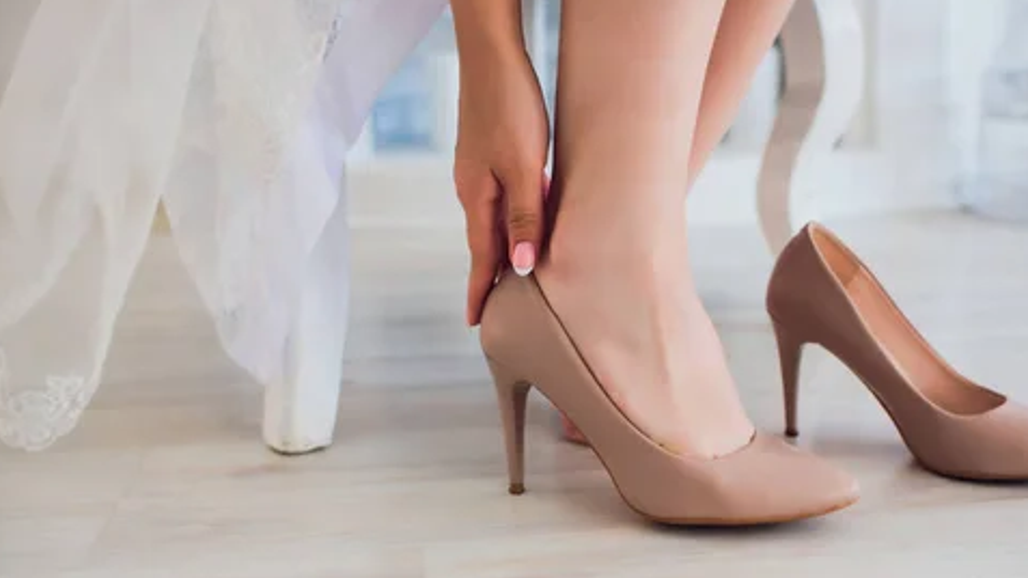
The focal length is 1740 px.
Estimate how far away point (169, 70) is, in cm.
92.0
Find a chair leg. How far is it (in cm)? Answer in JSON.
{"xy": [811, 98], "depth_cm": 141.2}
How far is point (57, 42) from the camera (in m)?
0.91
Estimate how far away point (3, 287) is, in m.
0.92
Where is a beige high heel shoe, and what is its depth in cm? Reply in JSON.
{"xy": [623, 445], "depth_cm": 95.3}
